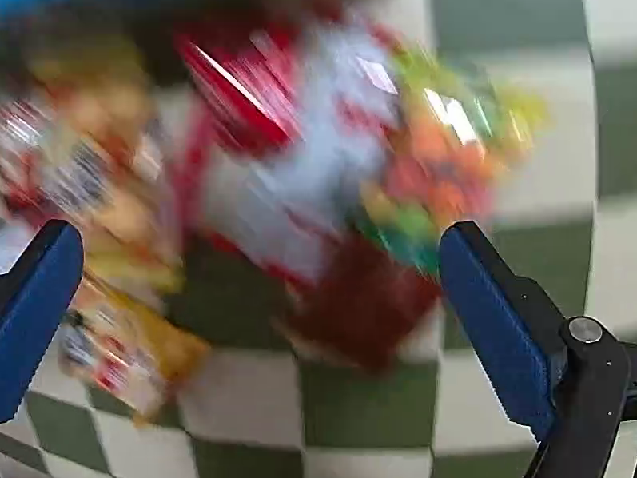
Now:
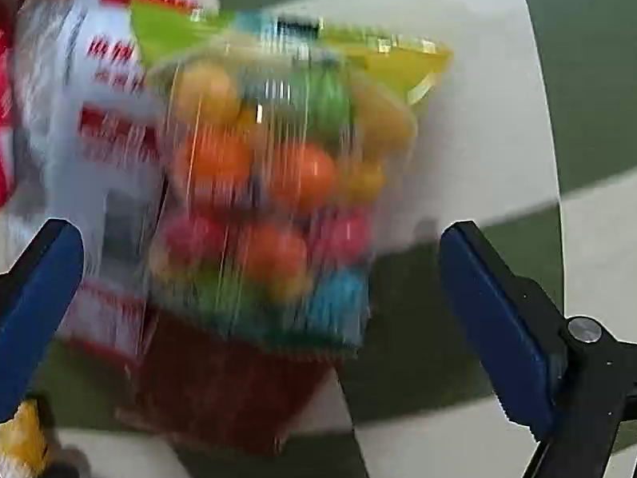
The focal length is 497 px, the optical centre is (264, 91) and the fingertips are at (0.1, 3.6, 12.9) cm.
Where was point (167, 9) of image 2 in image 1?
[406, 48]
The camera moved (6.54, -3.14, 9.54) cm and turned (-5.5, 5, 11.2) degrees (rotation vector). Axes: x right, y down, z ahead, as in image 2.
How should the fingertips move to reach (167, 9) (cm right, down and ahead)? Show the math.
In image 1: (406, 48)
Lens distortion: small
Without the rotation = (406, 48) rotated by (5.5, -5, -11.2) degrees = (347, -22)
Parallax in x = 347 − 167 = 180 px
Pixels from centre = 347 − 264 = 83 px
Depth = (focal length × move right − pixels from centre × move ahead) / parallax = (497 × 6.54 − 83 × 9.54) / 180 = (3250.38 − 791.82) / 180 = 2458.56 / 180 = 13.7 cm
Right of the camera = (x − centre x) × depth / focal length = (167 − 264) × 13.7 / 497 = -2.7 cm
Down from the camera = (y − centre y) × depth / focal length = (9 − 91) × 13.7 / 497 = -2.3 cm
Offset = (right, down, depth) − fingertips = (-2.7, -2.3, 13.7) − (0.1, 3.6, 12.9) = (-2.8, -5.9, 0.8) cm
If I closed now, would that point be between the fingertips? no
